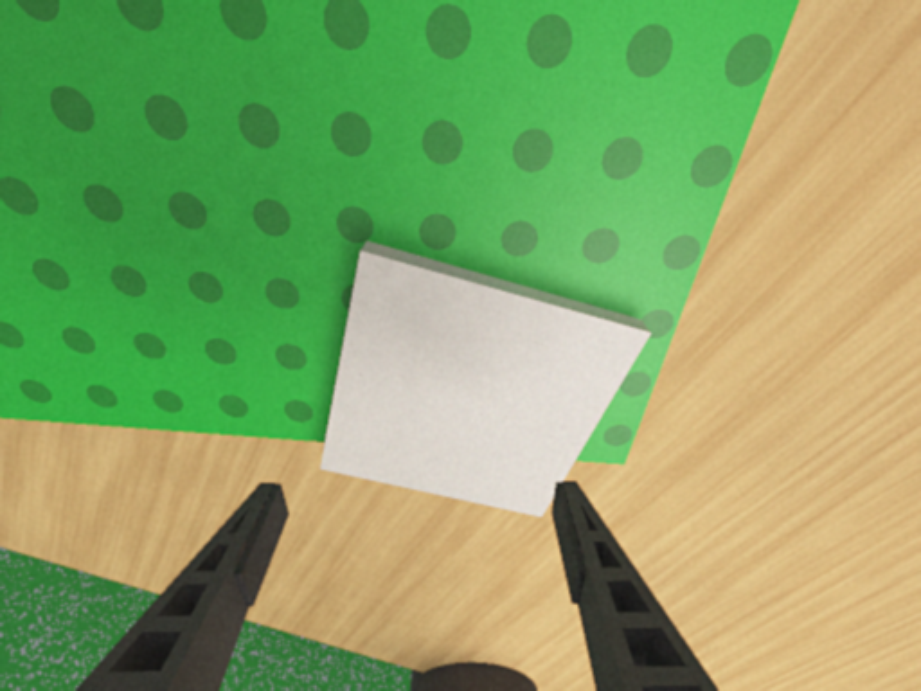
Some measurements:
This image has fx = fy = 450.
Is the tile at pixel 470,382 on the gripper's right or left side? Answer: right
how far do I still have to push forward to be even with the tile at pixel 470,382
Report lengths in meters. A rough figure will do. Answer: 0.05
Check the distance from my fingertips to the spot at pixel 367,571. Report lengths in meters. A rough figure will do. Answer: 0.15
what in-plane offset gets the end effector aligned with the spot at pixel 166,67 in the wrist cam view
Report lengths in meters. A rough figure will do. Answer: 0.07 to the left, 0.10 up
